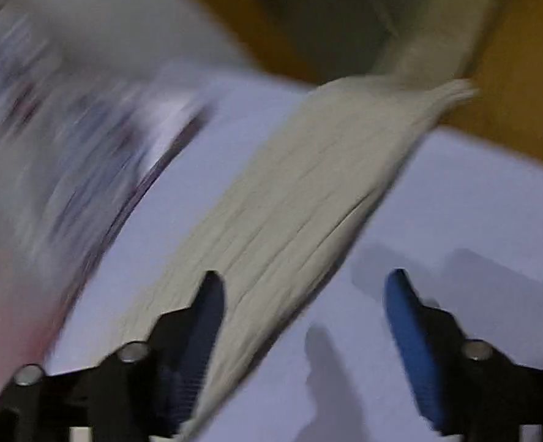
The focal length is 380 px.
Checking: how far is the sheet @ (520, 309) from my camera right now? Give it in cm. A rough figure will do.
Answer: 13
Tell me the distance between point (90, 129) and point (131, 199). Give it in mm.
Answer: 77
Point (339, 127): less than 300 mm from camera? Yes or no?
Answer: Yes.
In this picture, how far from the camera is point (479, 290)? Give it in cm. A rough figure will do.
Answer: 14
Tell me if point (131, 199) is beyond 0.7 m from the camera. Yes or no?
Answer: No.
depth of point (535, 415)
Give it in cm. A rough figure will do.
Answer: 6
